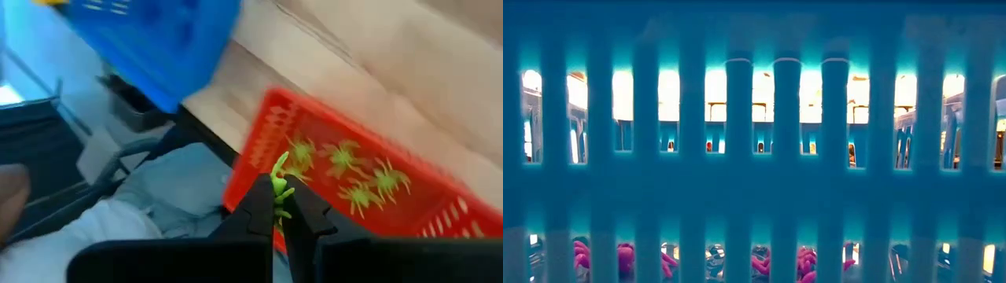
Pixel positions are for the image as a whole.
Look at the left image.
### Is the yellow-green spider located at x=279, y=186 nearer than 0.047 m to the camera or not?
No.

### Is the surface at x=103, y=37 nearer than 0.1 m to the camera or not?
No.

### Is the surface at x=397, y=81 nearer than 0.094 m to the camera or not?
No.

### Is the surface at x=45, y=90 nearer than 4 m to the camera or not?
Yes.

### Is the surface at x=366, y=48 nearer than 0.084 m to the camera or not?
No.

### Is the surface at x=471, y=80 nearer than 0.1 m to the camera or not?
No.

